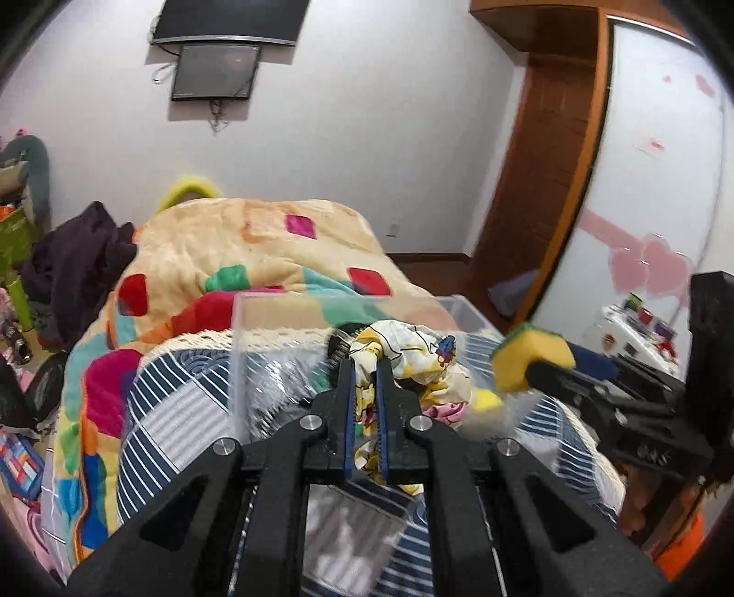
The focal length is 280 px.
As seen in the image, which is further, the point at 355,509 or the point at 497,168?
the point at 497,168

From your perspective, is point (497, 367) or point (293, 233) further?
point (293, 233)

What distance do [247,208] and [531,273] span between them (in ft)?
5.684

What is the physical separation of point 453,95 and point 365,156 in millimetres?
783

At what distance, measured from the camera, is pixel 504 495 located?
0.052 meters

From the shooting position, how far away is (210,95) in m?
0.868

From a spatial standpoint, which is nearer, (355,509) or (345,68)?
(355,509)

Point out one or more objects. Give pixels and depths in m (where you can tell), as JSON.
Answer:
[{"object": "yellow-and-white patterned cloth", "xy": [412, 363], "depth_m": 0.139}, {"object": "clear plastic bin", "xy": [257, 322]}, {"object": "wooden door", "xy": [545, 175], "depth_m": 1.584}]

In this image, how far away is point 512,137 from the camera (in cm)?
175.3

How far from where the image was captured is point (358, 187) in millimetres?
1600

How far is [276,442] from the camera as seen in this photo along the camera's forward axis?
69mm

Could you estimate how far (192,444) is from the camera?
168 millimetres

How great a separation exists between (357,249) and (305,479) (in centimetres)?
71.2

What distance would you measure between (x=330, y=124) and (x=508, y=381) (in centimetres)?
152.3

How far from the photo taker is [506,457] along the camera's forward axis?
0.061 meters

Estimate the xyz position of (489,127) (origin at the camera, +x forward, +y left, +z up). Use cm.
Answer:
(174.4, -93.9, 130.6)

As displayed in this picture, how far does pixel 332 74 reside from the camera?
111.8cm

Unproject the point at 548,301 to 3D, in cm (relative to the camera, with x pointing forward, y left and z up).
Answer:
(118.9, -89.4, -2.4)
